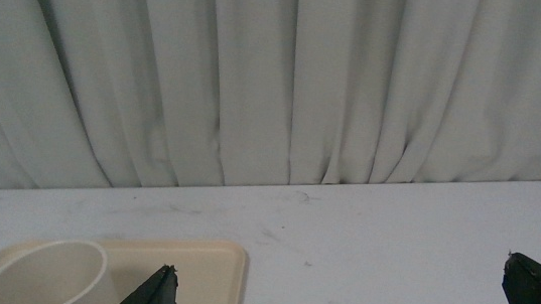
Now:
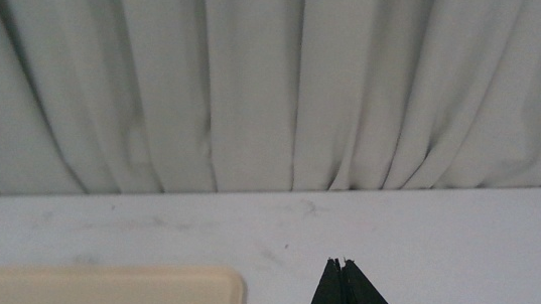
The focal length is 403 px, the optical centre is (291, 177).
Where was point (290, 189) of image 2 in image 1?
[287, 183]
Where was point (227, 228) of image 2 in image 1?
[232, 213]
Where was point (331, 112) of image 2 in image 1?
[321, 113]
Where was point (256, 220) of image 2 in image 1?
[257, 208]
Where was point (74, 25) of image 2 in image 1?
[111, 43]
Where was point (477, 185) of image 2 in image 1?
[450, 180]
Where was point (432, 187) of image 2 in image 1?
[412, 181]
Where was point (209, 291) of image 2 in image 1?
[217, 260]
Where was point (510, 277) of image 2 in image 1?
[472, 251]
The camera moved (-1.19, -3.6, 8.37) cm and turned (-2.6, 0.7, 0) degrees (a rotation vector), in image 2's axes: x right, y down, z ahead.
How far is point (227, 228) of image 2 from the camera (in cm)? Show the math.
Match in image 1: (232, 213)
Lens distortion: small
With the camera's turn undone = (232, 213) rotated by (2.6, -0.7, 0) degrees = (227, 195)
Disparity in y = 195 - 228 = -33 px
Pixels from centre = 195 - 177 = 18 px
Depth = (focal length * move down - pixels from centre * move ahead) / disparity = (403 * (-3.6) - 18 * 8.37) / (-33) = (-1450.8 - 150.66) / (-33) = -1601.46 / (-33) = 48.5 cm
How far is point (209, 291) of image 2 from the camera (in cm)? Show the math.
Match in image 1: (217, 260)
Lens distortion: small
With the camera's turn undone = (217, 260) rotated by (2.6, -0.7, 0) degrees = (213, 241)
Disparity in y = 241 - 291 = -50 px
Pixels from centre = 241 - 177 = 64 px
Depth = (focal length * move down - pixels from centre * move ahead) / disparity = (403 * (-3.6) - 64 * 8.37) / (-50) = (-1450.8 - 535.68) / (-50) = -1986.48 / (-50) = 39.7 cm
